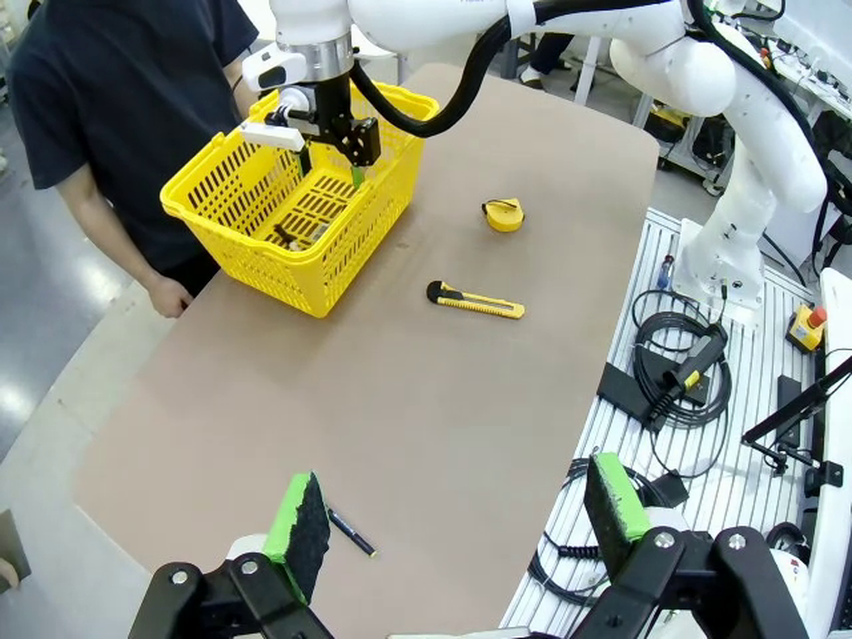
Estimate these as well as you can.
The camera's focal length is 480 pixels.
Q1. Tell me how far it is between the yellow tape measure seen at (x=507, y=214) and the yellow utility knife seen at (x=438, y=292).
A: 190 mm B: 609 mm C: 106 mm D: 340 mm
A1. A

